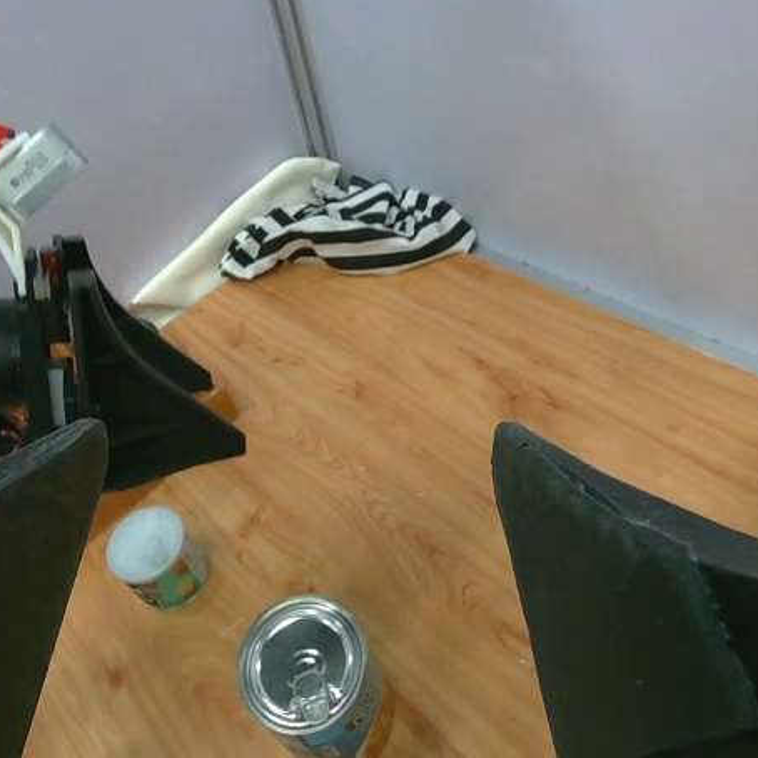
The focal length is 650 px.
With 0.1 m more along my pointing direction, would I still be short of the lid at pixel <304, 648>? no
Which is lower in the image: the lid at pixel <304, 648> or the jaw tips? the lid at pixel <304, 648>
